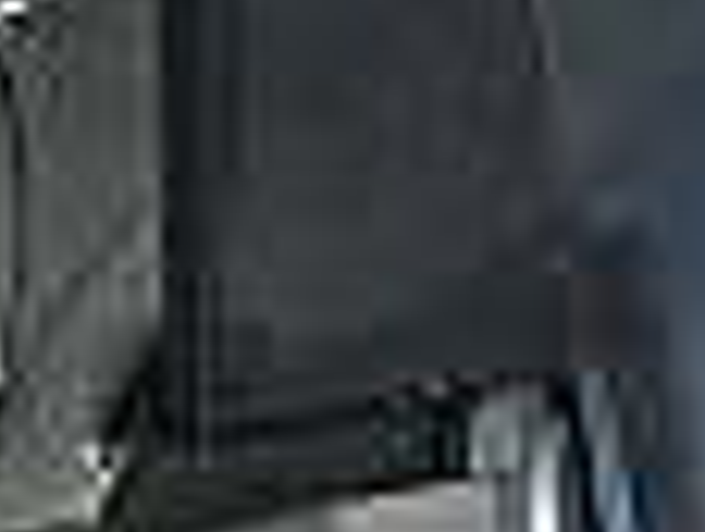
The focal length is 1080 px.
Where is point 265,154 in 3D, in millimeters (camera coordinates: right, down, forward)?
(-41, -53, 520)

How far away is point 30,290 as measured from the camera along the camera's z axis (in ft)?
1.708

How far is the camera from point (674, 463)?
1.268ft

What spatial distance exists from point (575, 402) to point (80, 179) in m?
0.268

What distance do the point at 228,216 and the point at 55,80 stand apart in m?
0.115

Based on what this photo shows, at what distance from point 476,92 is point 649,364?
15.0cm

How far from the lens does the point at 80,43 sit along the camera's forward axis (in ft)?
1.783

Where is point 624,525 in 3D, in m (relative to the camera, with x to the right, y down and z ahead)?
(0.096, 0.092, 0.378)

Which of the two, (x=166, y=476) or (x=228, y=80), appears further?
(x=228, y=80)

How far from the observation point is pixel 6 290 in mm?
522

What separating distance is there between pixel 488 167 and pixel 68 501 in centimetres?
24.0

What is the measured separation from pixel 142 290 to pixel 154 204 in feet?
0.136

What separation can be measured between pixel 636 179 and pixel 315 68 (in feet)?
0.579

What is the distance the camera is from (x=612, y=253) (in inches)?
16.35

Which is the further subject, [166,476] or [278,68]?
[278,68]

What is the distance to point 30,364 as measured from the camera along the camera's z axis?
1.681ft

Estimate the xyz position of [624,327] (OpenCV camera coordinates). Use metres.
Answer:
(0.103, 0.023, 0.405)

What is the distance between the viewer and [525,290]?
0.441 meters

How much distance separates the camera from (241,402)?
488mm

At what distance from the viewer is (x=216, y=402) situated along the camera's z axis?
1.618ft
